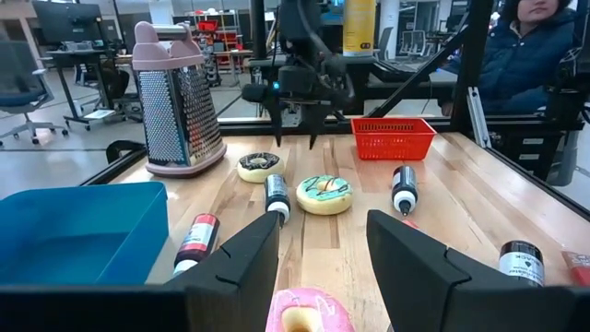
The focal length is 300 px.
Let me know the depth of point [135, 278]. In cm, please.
28.4
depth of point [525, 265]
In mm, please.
268
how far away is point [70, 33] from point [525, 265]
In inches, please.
183.9
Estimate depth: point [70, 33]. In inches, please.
138.1
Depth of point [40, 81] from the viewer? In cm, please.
361.5
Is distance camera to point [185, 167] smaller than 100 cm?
Yes.
